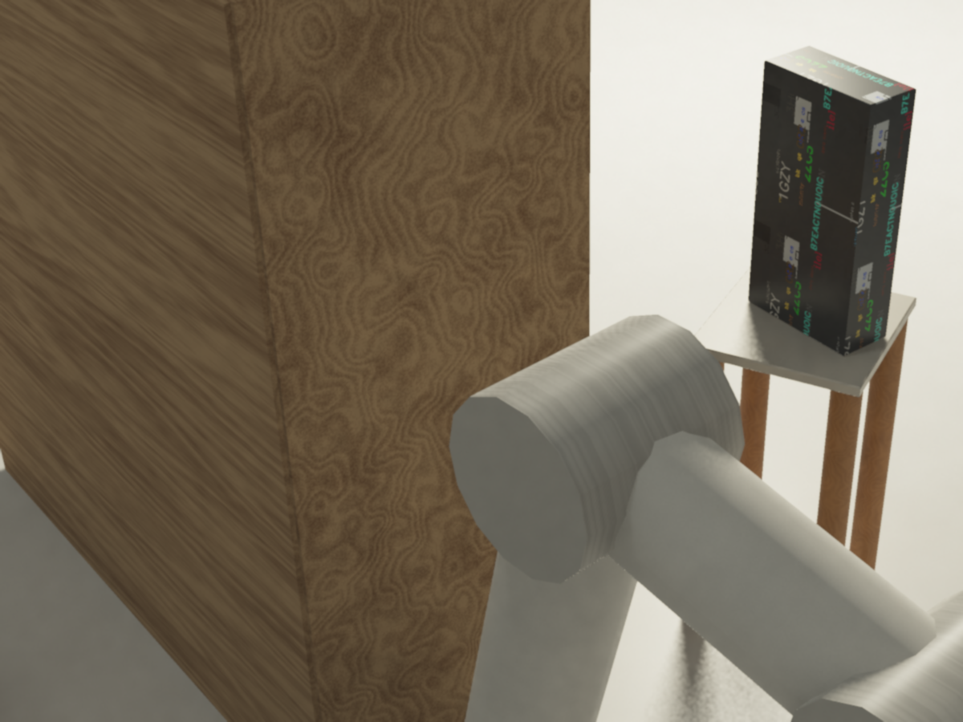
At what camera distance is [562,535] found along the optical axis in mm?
647

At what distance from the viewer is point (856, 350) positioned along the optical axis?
102.8cm

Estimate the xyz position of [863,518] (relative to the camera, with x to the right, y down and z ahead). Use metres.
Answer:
(0.282, 0.117, 1.171)

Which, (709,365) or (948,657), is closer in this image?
(948,657)

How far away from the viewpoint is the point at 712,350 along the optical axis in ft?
3.399

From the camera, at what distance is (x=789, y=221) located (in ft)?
3.352

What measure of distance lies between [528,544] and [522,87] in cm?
28.0

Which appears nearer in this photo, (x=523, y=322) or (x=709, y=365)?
(x=709, y=365)

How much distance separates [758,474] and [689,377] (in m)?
0.559

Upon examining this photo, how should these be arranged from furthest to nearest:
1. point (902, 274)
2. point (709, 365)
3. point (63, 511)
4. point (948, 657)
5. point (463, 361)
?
point (902, 274), point (63, 511), point (463, 361), point (709, 365), point (948, 657)

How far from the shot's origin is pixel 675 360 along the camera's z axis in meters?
0.670

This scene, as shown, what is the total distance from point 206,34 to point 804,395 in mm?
816

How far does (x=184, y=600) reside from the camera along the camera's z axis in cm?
108.1

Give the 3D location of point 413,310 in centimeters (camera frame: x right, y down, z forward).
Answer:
(-3.7, -2.7, 86.0)

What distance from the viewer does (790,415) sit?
138.9 cm

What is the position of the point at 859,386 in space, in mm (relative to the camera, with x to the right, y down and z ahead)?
(237, 16, 995)

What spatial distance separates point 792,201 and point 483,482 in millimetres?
417

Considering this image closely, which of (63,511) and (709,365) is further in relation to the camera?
(63,511)

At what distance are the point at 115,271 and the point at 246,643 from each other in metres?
0.251

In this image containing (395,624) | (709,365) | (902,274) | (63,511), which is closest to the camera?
(709,365)

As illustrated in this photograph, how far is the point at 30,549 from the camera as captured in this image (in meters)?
1.268

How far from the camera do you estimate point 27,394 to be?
121.5cm

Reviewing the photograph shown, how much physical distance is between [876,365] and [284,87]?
1.513 ft
